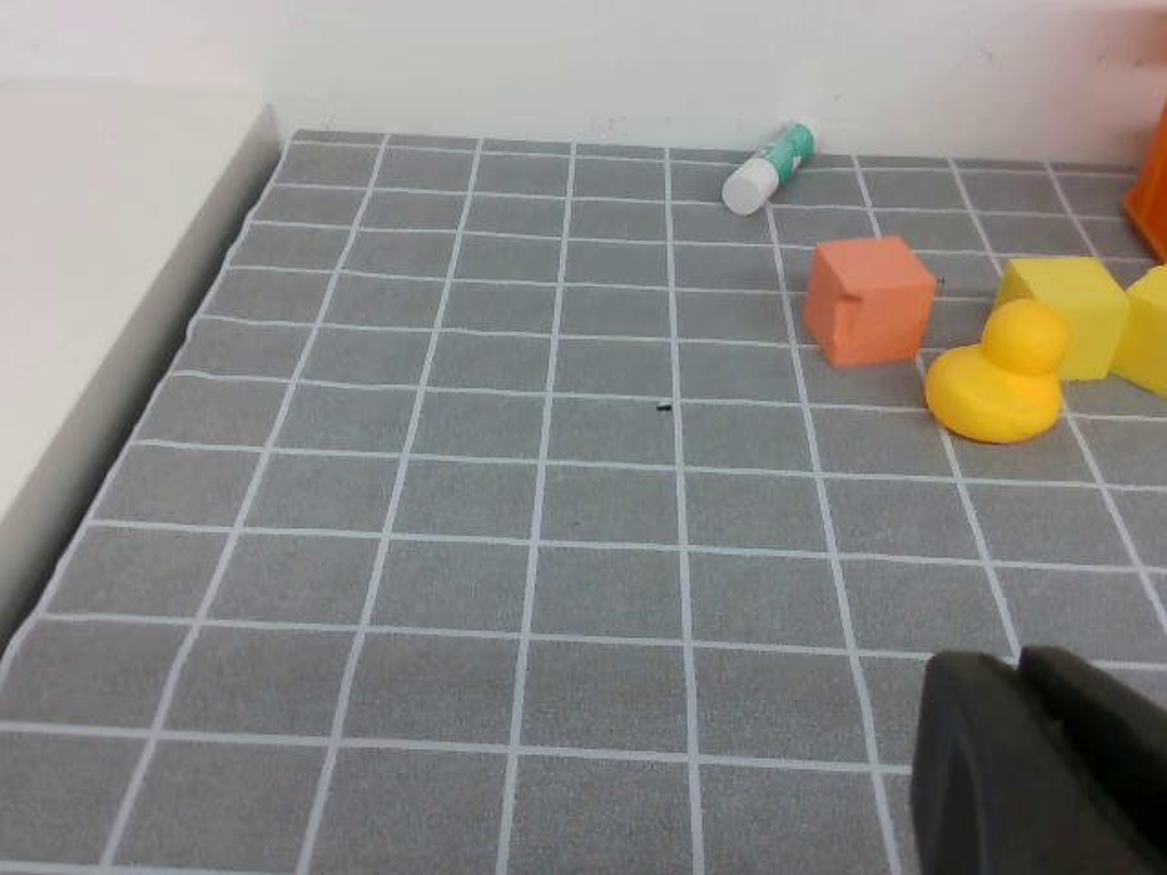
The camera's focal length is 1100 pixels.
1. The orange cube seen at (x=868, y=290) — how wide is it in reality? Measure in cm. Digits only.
5.3
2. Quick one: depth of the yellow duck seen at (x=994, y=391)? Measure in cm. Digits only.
41.8
